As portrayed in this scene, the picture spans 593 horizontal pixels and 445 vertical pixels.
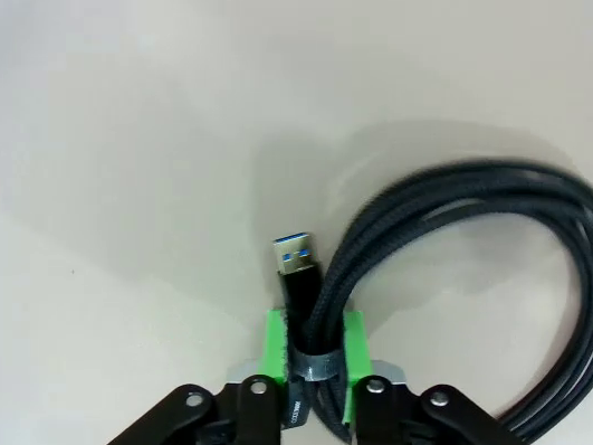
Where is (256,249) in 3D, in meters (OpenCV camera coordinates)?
(-0.015, 0.010, 0.146)

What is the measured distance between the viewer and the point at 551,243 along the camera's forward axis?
139mm

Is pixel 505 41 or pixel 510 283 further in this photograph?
pixel 510 283

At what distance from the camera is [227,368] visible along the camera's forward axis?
0.534 ft

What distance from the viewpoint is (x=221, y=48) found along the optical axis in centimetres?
12.6

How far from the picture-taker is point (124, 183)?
0.14 metres

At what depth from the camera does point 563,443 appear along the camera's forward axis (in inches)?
6.82

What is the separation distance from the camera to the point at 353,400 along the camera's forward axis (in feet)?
0.33

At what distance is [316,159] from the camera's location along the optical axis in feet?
0.44

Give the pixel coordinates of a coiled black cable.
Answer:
[477, 287]

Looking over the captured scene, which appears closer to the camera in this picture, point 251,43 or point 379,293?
point 251,43

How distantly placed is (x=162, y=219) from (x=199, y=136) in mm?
34

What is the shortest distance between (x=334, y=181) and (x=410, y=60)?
49 millimetres

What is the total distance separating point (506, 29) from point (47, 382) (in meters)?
0.26

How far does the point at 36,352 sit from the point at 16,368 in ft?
0.09

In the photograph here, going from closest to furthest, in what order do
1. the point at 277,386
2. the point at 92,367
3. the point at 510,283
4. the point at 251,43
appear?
the point at 277,386 < the point at 251,43 < the point at 510,283 < the point at 92,367

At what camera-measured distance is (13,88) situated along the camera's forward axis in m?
0.13

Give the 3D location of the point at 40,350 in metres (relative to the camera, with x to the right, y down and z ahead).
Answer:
(-0.129, 0.063, 0.168)
